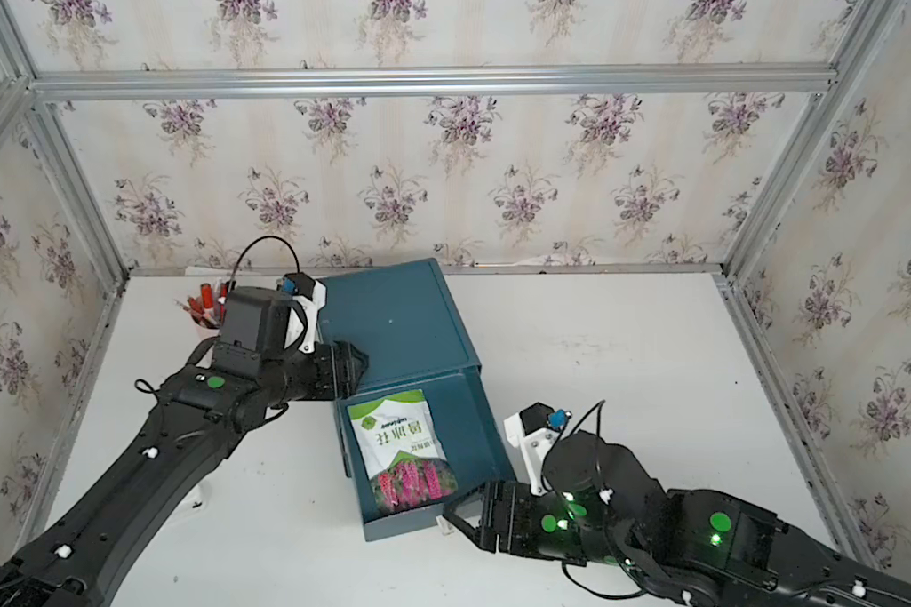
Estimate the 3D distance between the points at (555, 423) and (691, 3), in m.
0.664
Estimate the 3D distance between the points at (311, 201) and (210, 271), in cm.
25.1
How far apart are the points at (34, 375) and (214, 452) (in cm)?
60.6
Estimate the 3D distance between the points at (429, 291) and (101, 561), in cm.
56.3
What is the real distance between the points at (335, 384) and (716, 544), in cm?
40.1
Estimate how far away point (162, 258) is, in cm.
123.2
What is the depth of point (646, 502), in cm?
51.2
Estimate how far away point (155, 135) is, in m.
1.043
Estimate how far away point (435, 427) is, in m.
0.833
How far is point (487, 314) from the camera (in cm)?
121.3
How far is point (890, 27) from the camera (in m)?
0.890
